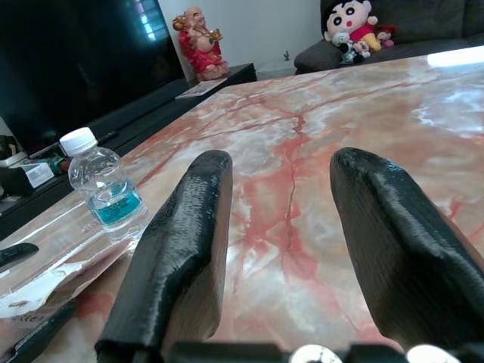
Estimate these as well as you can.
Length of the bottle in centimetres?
12.7

